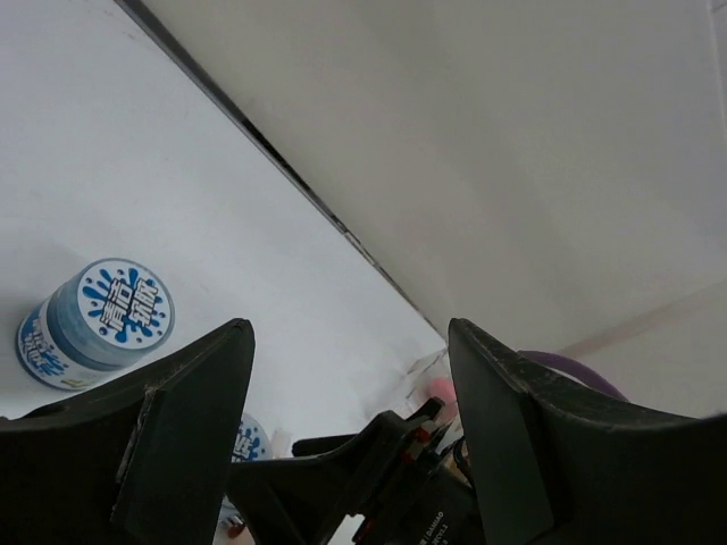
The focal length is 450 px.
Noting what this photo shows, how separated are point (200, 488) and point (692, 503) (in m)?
0.10

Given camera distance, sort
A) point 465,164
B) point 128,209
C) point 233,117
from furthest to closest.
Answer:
1. point 465,164
2. point 233,117
3. point 128,209

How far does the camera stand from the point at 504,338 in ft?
3.17

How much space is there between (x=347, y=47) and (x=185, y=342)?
42.4 cm

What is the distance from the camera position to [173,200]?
43.8cm

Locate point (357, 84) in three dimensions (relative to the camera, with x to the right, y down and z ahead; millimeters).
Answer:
(-13, -266, 605)

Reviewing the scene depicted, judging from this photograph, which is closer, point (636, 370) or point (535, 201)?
point (535, 201)

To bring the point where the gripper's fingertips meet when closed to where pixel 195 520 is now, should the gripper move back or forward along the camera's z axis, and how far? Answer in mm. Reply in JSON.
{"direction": "back", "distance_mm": 51}

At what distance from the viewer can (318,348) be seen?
1.735 feet

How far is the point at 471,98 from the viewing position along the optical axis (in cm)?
61.3

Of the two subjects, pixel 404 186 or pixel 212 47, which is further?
pixel 404 186

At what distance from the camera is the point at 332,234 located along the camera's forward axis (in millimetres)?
700

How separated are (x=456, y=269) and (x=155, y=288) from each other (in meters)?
0.63

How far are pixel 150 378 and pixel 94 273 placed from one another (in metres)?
0.20

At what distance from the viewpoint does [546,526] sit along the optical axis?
0.07 meters

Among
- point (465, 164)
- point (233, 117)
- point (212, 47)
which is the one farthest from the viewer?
point (465, 164)

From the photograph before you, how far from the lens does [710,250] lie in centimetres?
79.6

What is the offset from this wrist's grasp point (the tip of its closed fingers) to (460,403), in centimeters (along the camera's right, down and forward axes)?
(3.3, 1.9, -2.3)

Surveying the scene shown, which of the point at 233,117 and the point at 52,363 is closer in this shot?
the point at 52,363

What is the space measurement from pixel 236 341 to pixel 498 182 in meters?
0.65

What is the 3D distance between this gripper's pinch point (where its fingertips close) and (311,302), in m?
0.42

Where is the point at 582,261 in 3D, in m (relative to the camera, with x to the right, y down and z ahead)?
(0.398, -0.032, 0.818)

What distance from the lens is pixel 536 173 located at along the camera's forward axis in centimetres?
69.5

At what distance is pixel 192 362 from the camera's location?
0.10 m

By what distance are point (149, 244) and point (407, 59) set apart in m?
0.40

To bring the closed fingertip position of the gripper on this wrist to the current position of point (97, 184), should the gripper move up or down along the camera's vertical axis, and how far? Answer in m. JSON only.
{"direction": "up", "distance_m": 0.096}

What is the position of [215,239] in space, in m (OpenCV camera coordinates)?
(-0.158, -0.042, 0.464)
